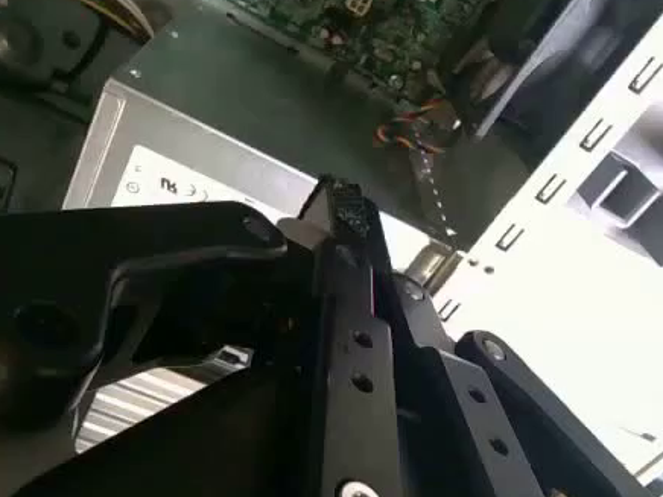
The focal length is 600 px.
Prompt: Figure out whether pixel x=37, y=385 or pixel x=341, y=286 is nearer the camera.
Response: pixel x=37, y=385

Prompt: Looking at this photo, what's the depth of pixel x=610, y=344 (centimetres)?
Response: 46.8 centimetres

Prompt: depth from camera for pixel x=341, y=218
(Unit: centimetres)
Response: 14.2 centimetres

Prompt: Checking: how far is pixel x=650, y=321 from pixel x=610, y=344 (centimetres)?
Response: 3.3 centimetres

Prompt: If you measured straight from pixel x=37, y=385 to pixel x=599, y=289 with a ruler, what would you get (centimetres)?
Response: 43.8 centimetres

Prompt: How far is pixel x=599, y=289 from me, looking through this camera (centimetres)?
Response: 43.9 centimetres

